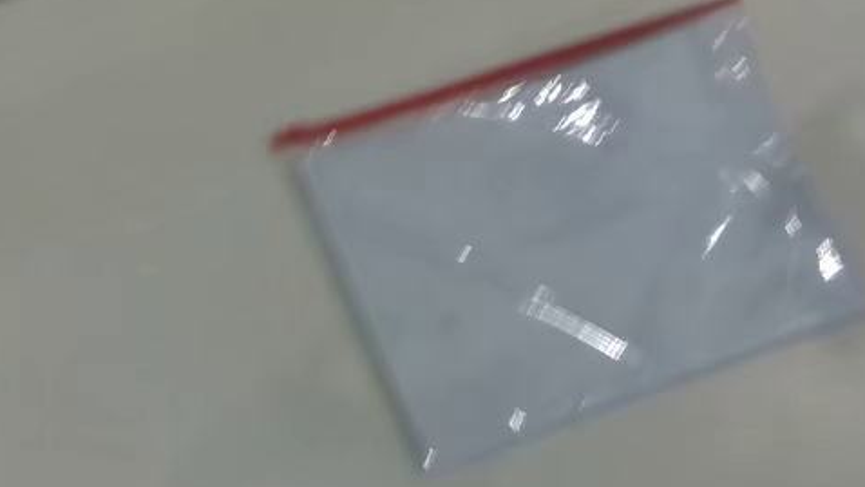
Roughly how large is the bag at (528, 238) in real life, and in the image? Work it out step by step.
Real span ≈ 24.8 cm
Edge pixels: (346, 307), (786, 142)
Span in pixels = √((786 - 346)² + (307 - 142)²) = 470 px
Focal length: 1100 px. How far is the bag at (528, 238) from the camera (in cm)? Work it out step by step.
Distance = focal length · real span / span in pixels = 1100 · 24.8 / 470 = 58.0 cm
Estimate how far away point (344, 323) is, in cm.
53.7
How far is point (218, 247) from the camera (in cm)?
54.0
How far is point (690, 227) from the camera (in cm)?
56.0
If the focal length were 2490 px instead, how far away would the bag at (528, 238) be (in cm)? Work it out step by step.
Distance = focal length · real span / span in pixels = 2490 · 24.8 / 470 = 131.4 cm
